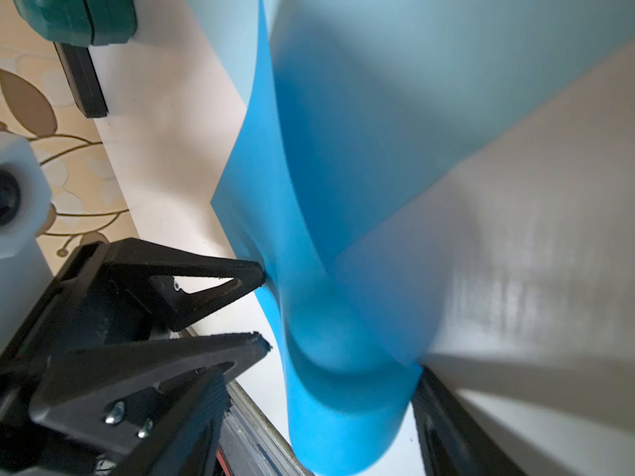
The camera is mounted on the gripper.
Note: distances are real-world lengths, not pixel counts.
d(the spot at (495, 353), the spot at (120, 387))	12.1 cm
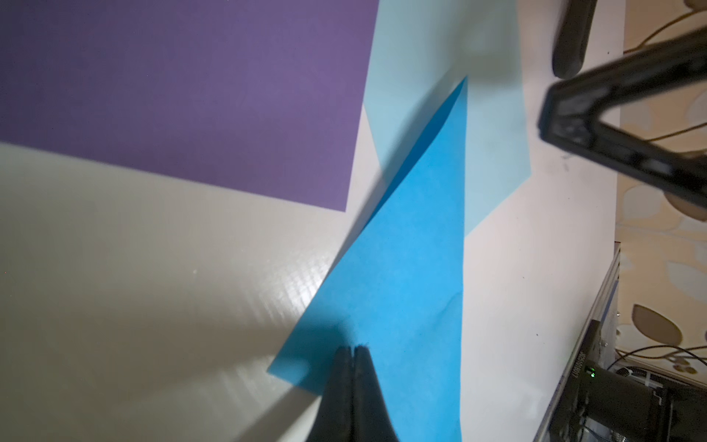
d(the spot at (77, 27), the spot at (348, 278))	9.2 cm
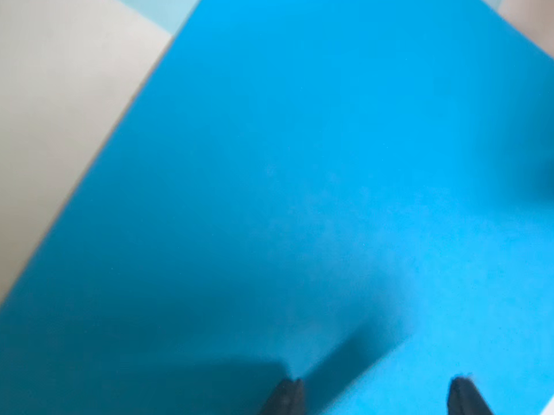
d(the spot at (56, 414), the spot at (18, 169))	4.5 cm
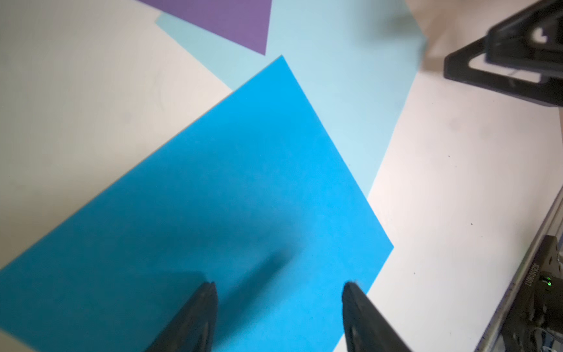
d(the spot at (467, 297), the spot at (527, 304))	13.0 cm
